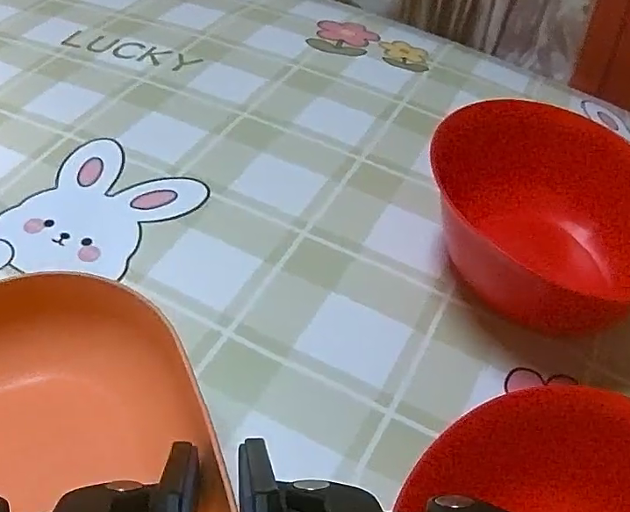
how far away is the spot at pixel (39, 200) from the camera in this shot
Approx. 28.7 centimeters
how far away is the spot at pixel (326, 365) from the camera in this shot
Approx. 24.1 centimeters
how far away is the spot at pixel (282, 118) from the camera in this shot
Approx. 34.7 centimeters
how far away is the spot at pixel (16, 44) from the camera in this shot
Approx. 38.5 centimeters
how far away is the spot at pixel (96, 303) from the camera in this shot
Approx. 18.2 centimeters
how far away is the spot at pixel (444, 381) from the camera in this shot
Approx. 24.2 centimeters
